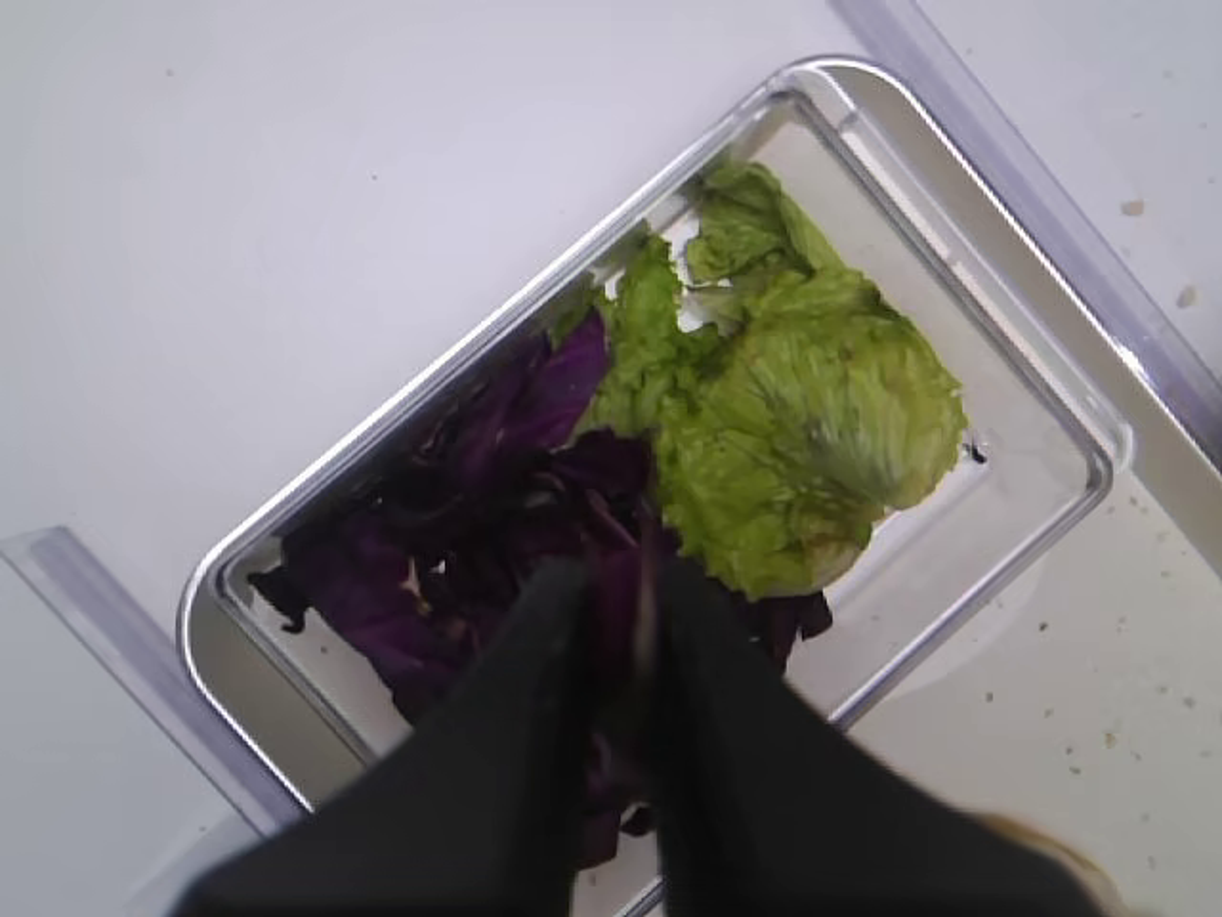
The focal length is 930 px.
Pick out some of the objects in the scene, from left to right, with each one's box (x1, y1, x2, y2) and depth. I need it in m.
clear plastic tray: [183, 59, 1128, 913], 0.238 m
purple cabbage: [250, 309, 831, 865], 0.260 m
green lettuce: [584, 164, 966, 600], 0.265 m

